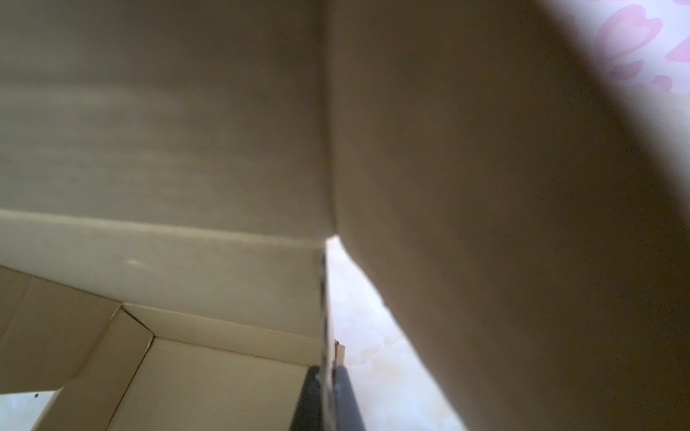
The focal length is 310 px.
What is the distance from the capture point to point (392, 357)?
0.235 metres

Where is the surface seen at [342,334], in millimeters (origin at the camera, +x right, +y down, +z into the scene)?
(-3, 87, 242)

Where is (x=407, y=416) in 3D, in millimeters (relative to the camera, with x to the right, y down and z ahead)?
(41, 127, 214)

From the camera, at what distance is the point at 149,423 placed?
184 millimetres

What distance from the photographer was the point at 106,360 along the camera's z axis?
17.2 cm

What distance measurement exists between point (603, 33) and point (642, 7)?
4.4cm

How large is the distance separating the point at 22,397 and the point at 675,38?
2.713ft

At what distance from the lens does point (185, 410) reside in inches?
7.43

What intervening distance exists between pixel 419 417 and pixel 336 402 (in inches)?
6.65

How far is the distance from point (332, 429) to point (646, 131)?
0.093 m

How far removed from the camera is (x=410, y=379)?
22.7cm

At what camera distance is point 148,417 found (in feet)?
0.609

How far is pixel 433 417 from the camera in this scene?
21.4cm

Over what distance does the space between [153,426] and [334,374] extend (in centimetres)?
17.1

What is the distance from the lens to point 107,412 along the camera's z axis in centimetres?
17.7

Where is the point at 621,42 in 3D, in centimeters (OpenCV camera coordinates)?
(41.3, -24.3, 48.6)

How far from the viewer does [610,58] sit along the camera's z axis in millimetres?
500
